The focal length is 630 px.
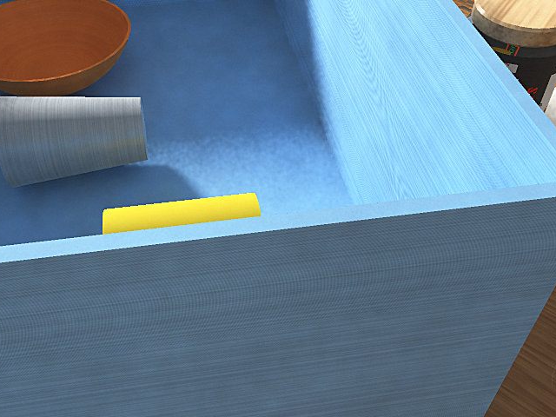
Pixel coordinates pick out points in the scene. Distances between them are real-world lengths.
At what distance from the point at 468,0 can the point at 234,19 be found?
2.237 m

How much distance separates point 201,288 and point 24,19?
567mm

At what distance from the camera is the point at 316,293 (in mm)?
241

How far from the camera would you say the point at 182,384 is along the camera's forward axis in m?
0.270

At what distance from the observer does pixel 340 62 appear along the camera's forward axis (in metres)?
0.520

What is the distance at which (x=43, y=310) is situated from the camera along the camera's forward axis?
21.9 cm

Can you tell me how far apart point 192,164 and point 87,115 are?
0.104m

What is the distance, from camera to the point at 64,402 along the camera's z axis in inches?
10.37

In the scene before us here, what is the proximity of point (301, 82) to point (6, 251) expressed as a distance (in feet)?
1.610

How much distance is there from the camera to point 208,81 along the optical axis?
655 millimetres

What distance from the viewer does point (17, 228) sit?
501mm

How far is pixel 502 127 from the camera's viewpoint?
281 millimetres

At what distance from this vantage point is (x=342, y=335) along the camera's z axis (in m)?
0.266

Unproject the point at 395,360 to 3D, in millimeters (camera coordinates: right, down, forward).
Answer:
(53, 69, 289)

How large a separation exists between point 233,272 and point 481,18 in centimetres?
33.2

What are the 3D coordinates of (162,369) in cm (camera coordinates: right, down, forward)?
(-4.8, 6.7, 25.9)

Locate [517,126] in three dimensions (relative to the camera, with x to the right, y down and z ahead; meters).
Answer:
(0.100, -0.034, 0.270)

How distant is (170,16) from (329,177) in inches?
13.05
